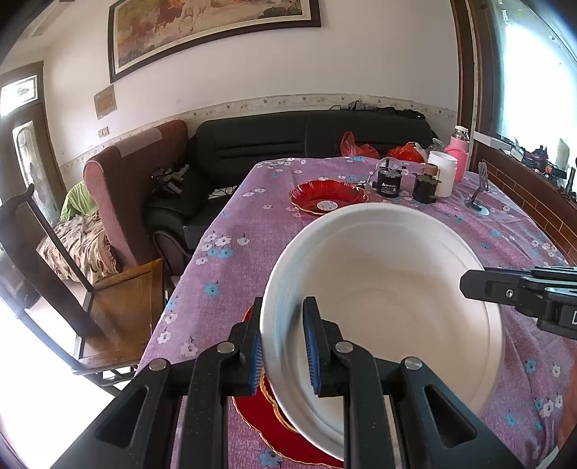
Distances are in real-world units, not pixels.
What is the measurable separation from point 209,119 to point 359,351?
1936mm

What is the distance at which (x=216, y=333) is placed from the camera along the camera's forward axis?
232 mm

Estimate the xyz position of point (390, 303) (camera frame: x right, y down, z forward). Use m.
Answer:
(0.073, 0.049, 0.145)

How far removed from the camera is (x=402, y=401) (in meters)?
0.052

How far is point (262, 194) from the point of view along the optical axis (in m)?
0.522

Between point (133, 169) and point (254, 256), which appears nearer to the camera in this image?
point (254, 256)

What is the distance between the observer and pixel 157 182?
1.140 m

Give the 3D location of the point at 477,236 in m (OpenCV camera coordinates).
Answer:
(0.401, -0.001, 0.354)

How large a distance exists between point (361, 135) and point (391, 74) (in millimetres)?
664

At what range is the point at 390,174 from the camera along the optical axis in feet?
1.572

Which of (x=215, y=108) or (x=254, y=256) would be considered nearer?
(x=254, y=256)

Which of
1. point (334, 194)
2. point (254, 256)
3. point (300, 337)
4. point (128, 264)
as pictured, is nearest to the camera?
point (300, 337)

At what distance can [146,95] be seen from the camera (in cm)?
142.5

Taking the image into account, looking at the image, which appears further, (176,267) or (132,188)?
(176,267)

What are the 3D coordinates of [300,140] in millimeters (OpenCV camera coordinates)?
(87, -646, 1464)

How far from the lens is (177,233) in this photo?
3.981 ft

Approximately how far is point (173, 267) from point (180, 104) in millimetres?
1337

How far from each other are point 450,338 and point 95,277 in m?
1.819

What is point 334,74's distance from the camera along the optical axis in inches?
54.40

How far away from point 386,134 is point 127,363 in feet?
5.997

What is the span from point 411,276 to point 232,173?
1.517m

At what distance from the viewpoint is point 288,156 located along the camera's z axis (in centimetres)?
148.7

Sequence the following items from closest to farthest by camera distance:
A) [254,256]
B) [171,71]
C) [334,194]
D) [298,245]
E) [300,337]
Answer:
1. [300,337]
2. [298,245]
3. [254,256]
4. [334,194]
5. [171,71]
